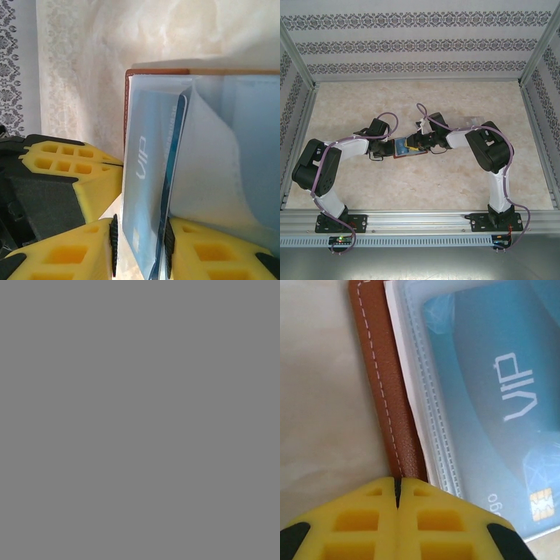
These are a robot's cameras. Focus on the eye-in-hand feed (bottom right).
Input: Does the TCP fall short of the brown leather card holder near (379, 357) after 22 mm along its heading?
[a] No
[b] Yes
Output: a
